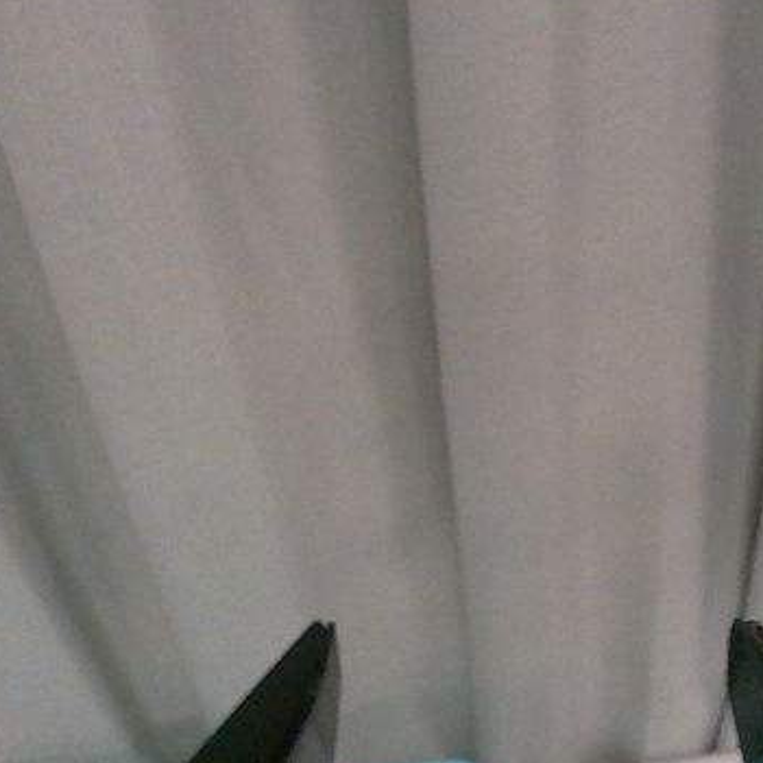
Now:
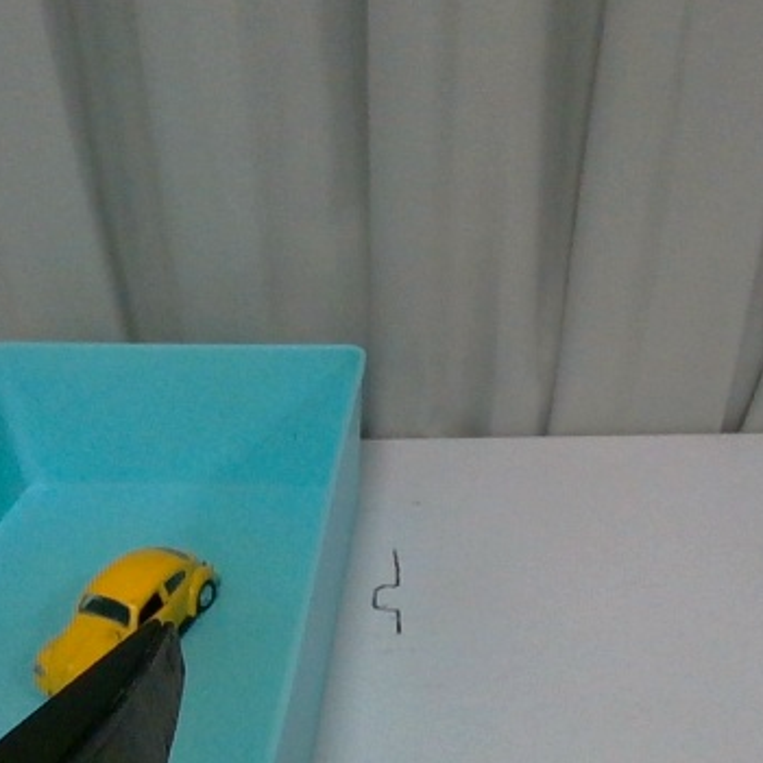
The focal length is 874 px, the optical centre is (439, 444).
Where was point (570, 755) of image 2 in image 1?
out of view
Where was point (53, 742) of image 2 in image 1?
on the gripper
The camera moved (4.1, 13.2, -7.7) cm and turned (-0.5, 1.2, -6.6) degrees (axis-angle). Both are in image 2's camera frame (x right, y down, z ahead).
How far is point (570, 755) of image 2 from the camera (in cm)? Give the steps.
In image 1: out of view, so can't triangulate
Depth ≈ 39.6 cm
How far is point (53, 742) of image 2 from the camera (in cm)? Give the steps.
In image 1: it moves with the camera, so can't triangulate
Depth ≈ 7.7 cm
